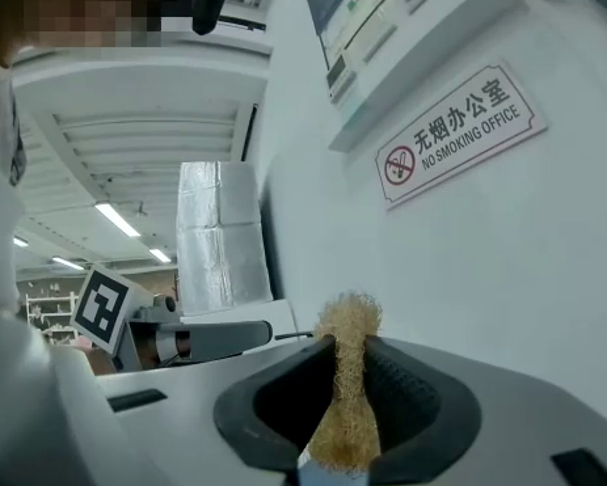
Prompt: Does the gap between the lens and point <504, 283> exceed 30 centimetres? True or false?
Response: False

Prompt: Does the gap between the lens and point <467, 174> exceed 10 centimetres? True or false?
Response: True

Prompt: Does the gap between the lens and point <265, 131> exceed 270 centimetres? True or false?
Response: False

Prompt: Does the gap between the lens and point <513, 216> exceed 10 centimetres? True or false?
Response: True

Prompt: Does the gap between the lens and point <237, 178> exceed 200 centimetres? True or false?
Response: False

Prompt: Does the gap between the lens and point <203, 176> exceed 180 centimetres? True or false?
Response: False

